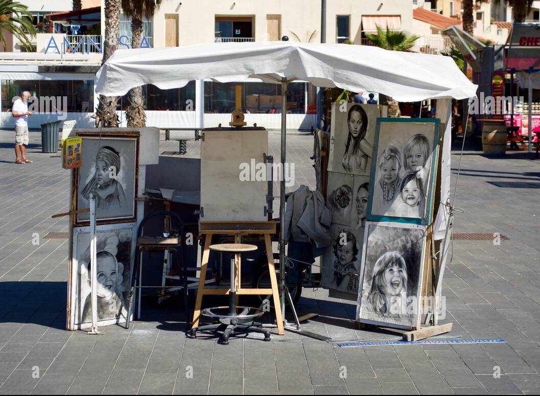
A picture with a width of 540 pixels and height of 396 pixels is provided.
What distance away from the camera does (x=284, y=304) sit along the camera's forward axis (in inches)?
273

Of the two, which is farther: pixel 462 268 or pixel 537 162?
pixel 537 162

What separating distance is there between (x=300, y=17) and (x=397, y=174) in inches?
1449

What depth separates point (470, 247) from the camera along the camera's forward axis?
408 inches

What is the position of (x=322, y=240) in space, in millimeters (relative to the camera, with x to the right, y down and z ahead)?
(461, 377, 7053)

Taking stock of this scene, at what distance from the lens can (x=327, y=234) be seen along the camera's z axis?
706 centimetres

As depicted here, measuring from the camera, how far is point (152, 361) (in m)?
5.82

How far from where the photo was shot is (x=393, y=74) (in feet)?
19.7

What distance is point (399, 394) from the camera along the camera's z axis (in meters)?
5.21

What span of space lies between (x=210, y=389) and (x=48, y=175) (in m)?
13.3

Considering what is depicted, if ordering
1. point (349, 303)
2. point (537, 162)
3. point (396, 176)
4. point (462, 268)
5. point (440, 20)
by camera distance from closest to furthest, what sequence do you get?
point (396, 176) → point (349, 303) → point (462, 268) → point (537, 162) → point (440, 20)

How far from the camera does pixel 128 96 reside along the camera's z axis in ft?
96.5

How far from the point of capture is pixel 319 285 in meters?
7.25

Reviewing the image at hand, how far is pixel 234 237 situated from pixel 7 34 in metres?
59.2

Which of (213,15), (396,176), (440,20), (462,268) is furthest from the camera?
(440,20)

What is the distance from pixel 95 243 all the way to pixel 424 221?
8.95ft

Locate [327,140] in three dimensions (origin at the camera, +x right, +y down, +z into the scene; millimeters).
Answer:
(528, -535, 7345)

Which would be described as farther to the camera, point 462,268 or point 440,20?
point 440,20

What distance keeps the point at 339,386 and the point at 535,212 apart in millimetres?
8775

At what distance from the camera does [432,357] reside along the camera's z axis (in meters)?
6.01

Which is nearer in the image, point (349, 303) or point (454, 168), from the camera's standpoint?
point (349, 303)

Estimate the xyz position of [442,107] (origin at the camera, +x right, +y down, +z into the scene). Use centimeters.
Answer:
(146, -76, 671)

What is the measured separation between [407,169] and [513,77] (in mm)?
21272
